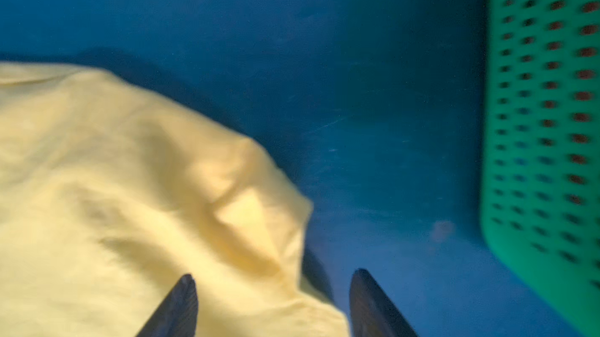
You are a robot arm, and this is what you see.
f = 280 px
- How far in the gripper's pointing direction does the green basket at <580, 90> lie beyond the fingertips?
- about 3.2 cm
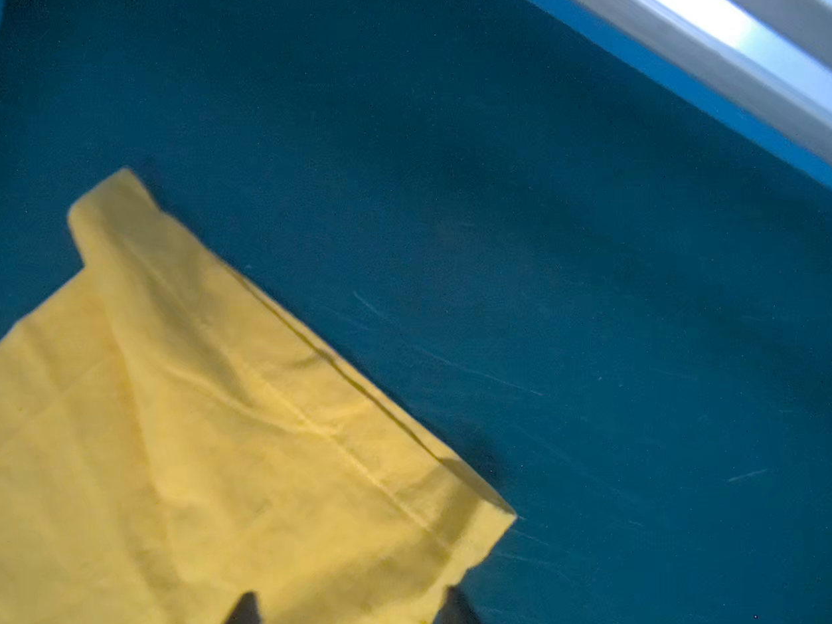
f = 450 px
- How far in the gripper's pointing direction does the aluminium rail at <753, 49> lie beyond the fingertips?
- about 15.2 cm
